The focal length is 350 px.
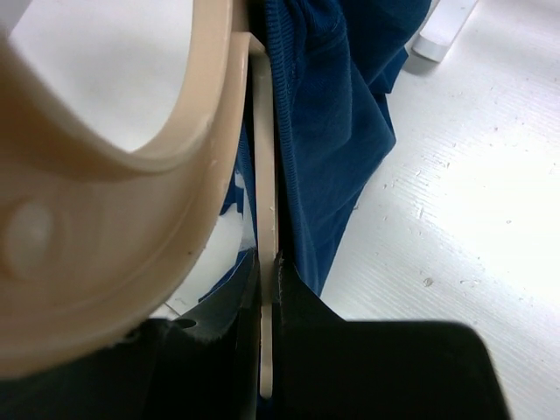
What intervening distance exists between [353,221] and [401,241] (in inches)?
1.79

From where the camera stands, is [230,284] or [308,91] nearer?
[230,284]

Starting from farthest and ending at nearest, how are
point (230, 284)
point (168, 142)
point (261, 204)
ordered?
point (261, 204), point (230, 284), point (168, 142)

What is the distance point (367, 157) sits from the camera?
261 millimetres

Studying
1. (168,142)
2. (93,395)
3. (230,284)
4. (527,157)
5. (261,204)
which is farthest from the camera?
(527,157)

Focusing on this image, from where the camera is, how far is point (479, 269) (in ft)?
0.938

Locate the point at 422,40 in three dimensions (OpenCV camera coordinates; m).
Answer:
(0.125, -0.152, 0.304)

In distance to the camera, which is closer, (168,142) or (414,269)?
(168,142)

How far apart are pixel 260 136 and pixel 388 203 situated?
8.72 inches

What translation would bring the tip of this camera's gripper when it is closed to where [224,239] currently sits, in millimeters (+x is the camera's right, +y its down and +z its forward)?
(-53, 8, 200)

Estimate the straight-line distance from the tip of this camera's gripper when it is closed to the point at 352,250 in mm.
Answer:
180

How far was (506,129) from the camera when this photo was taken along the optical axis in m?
0.299

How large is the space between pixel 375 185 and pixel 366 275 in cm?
8.3

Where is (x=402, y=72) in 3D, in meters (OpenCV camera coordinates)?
(0.116, -0.135, 0.330)

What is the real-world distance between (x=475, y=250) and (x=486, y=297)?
0.126 ft

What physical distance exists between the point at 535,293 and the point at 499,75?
19.1 centimetres

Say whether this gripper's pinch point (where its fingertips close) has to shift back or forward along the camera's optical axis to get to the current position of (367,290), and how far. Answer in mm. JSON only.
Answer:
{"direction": "forward", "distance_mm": 156}

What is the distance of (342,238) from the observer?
0.318 metres

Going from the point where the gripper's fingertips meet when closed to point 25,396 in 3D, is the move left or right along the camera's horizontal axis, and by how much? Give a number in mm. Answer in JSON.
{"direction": "left", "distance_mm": 18}

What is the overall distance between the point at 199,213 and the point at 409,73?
1.009 feet

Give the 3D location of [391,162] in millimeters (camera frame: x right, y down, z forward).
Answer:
(101, -46, 319)

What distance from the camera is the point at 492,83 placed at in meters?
0.308

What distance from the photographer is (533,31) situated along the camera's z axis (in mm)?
307

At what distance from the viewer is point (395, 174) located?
0.316 meters

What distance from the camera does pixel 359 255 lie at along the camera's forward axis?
31.2 centimetres

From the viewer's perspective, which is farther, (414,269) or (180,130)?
(414,269)

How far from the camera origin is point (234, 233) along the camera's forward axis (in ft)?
1.138
